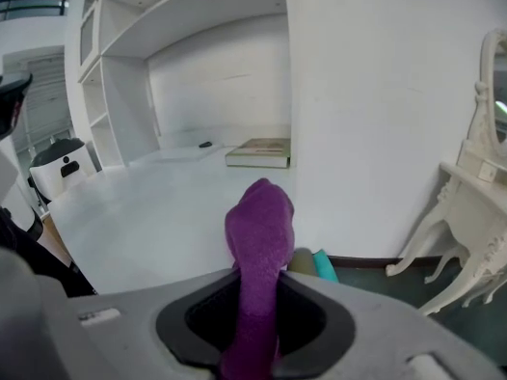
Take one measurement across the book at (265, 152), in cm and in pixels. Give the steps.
Real size ≈ 15.1 cm
Endpoints: (229, 152), (289, 152)
Size in pixels = 289 − 229 = 60 px
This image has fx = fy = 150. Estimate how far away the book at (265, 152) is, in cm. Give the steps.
Distance = focal length × real size ÷ size in pixels = 150 × 15.1 ÷ 60 = 37.8 cm
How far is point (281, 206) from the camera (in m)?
0.106
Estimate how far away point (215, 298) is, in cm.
6.6
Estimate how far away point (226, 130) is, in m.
0.562
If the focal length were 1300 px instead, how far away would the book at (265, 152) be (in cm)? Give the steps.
Distance = focal length × real size ÷ size in pixels = 1300 × 15.1 ÷ 60 = 327.2 cm
